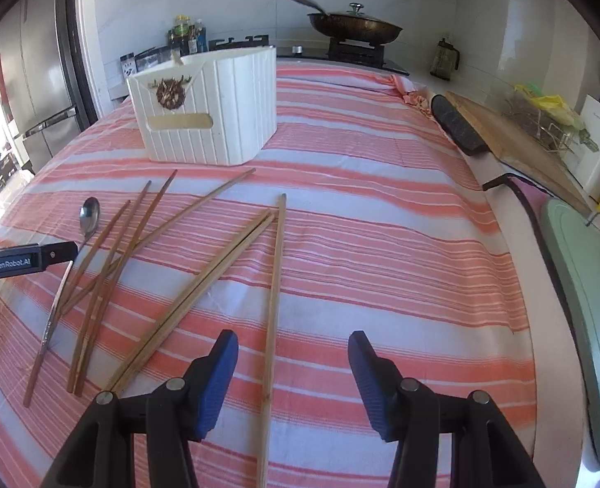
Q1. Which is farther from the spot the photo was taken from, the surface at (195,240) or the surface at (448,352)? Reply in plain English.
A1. The surface at (195,240) sits farther back.

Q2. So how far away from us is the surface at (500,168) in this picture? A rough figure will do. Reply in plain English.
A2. Around 214mm.

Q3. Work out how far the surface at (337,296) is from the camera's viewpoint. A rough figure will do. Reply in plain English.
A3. Its depth is about 168mm.

